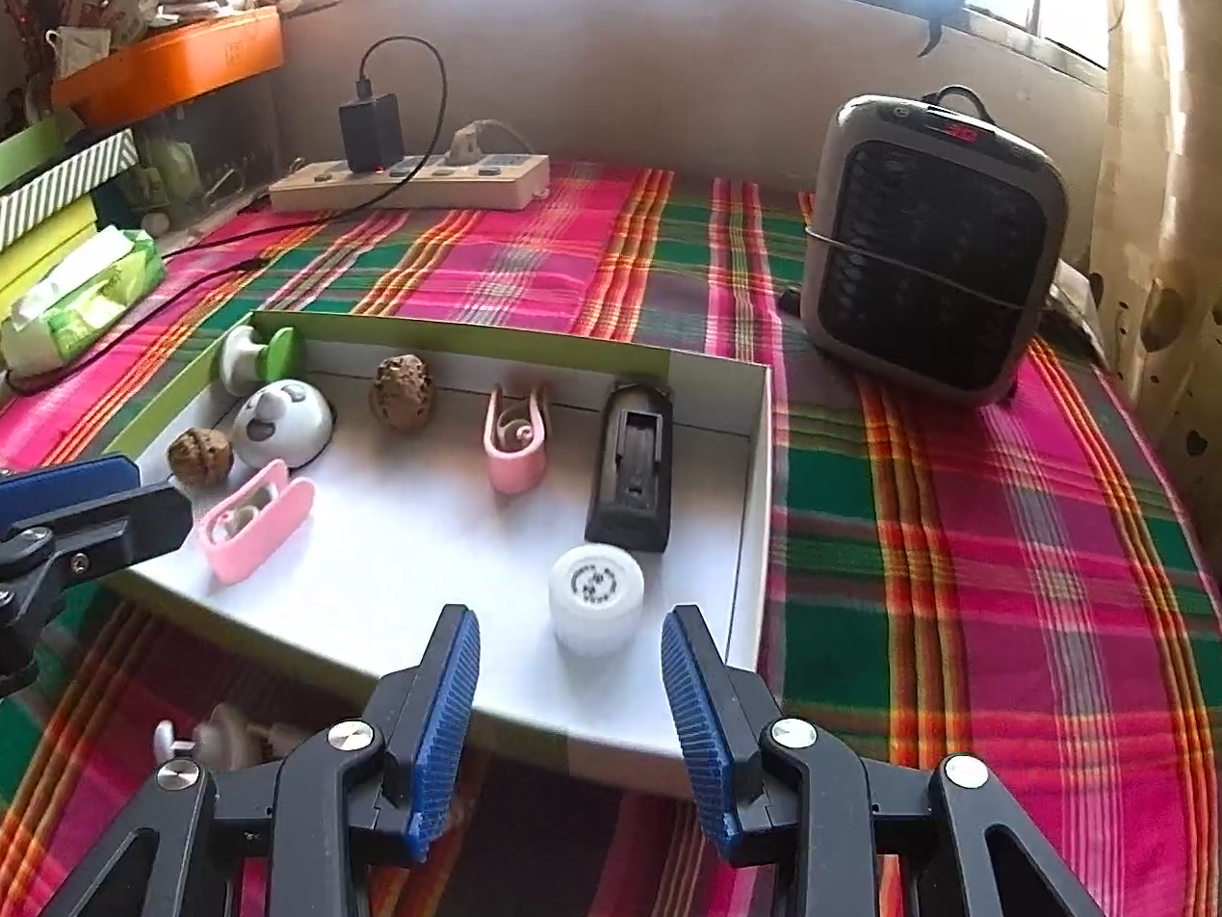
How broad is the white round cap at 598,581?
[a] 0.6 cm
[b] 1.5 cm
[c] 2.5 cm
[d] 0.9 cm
[c] 2.5 cm
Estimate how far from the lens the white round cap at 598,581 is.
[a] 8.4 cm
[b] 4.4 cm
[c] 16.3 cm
[c] 16.3 cm
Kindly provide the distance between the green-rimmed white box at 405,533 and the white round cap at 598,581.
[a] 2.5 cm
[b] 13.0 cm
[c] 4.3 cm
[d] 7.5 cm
[d] 7.5 cm
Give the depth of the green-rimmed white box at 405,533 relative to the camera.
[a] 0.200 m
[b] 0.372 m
[a] 0.200 m
